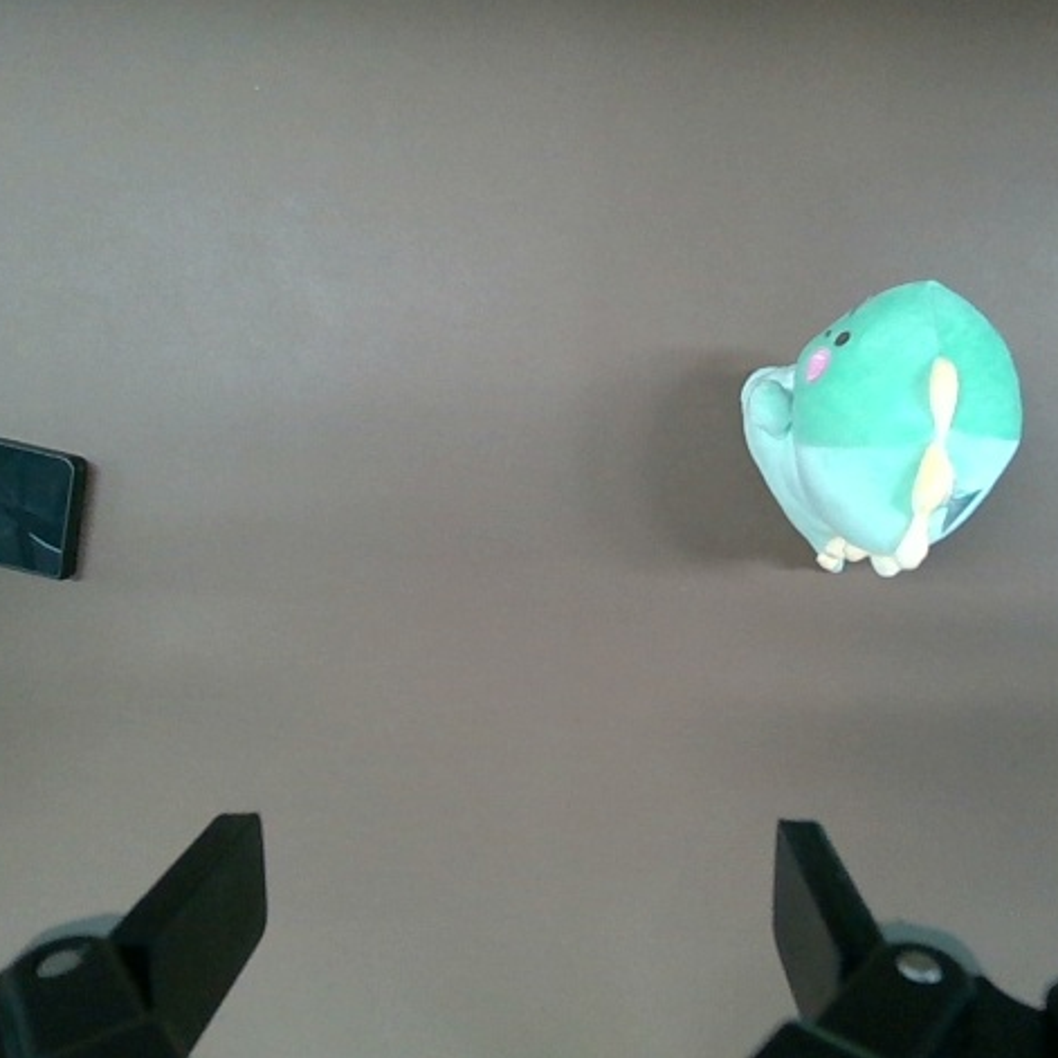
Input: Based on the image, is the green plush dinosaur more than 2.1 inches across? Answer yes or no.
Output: yes
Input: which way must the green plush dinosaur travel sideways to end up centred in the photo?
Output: left
